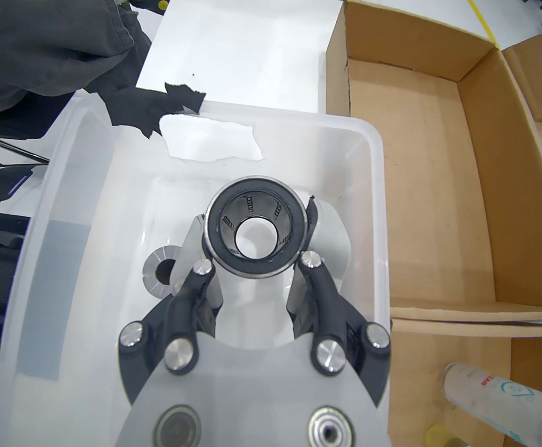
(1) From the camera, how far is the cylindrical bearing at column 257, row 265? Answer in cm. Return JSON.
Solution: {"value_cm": 9.7}
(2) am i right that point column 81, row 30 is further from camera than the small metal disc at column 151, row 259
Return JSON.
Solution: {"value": true}
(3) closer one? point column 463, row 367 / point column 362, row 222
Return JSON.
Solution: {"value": "point column 362, row 222"}
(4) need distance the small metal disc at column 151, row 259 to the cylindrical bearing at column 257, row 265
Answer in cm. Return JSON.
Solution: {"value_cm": 9.3}
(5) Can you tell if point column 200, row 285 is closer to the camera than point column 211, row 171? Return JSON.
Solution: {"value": true}
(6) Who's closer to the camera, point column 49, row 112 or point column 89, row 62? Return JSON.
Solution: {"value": "point column 89, row 62"}
